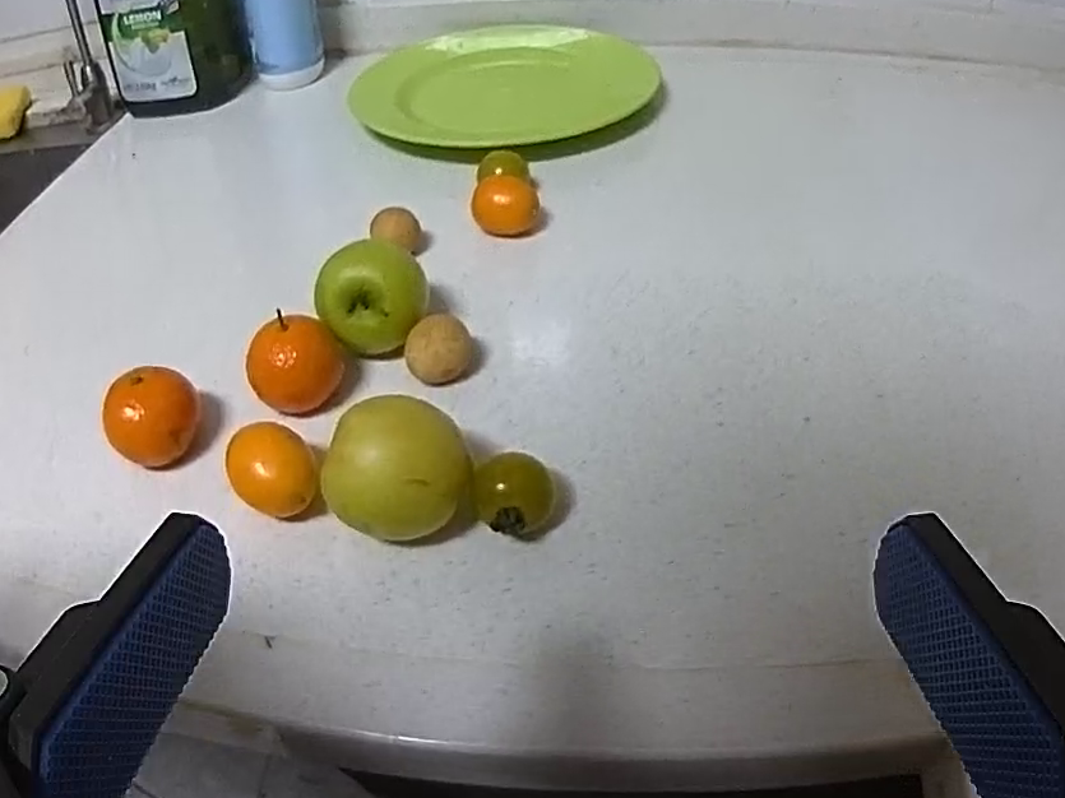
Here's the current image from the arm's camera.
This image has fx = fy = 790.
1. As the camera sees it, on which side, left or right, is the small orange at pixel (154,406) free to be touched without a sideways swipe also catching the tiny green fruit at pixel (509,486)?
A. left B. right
A. left
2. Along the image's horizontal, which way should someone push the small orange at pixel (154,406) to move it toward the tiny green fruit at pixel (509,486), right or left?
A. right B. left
A. right
